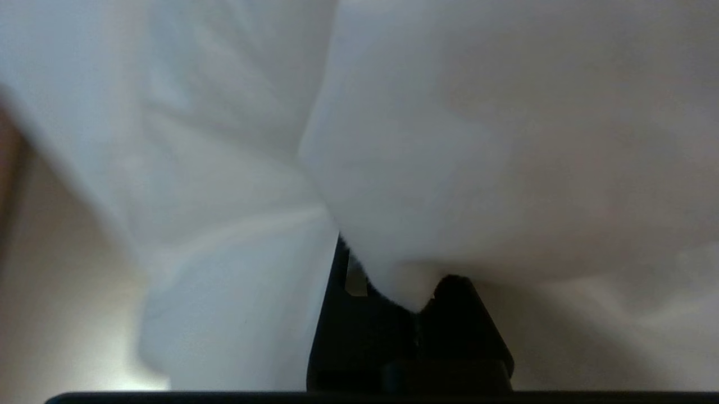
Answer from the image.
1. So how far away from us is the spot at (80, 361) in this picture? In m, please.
That's 0.235m.
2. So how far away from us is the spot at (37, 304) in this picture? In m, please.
That's 0.227m.
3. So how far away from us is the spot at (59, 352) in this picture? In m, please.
That's 0.231m.
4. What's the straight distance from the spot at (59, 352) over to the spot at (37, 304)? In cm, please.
It comes to 3.4cm.
